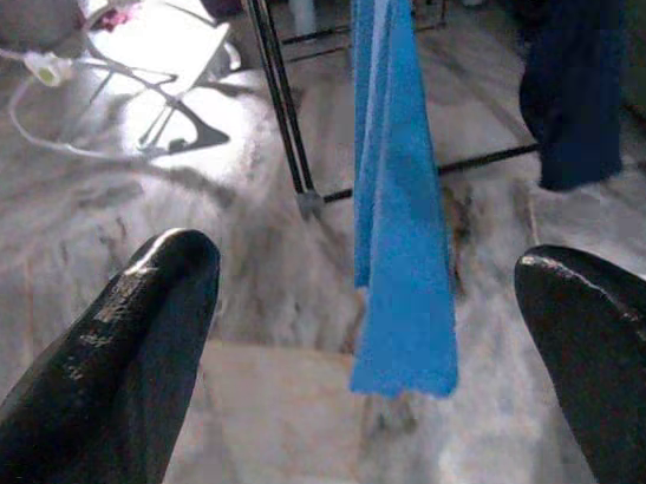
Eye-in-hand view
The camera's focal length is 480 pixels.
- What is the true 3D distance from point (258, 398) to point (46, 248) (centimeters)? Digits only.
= 61.9
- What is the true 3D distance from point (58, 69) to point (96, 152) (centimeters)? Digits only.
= 23.3
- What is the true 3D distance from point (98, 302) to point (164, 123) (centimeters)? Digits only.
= 129.2
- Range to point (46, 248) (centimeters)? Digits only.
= 106.0
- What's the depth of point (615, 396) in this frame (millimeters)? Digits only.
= 69
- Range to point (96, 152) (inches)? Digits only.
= 48.4
